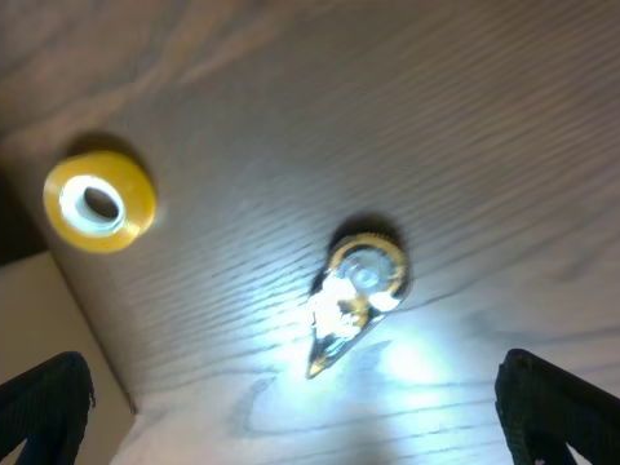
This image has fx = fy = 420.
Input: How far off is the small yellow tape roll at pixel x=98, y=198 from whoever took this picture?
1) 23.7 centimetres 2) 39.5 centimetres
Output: 1)
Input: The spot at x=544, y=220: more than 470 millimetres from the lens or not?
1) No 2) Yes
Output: 1)
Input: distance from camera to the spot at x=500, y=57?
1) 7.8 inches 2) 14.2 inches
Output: 1)
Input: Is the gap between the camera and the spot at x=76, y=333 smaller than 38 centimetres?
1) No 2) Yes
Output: 2)
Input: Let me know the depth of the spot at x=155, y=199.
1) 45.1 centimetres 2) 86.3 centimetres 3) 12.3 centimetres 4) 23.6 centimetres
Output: 4)
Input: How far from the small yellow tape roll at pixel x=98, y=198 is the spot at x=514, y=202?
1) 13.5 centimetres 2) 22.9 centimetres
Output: 2)
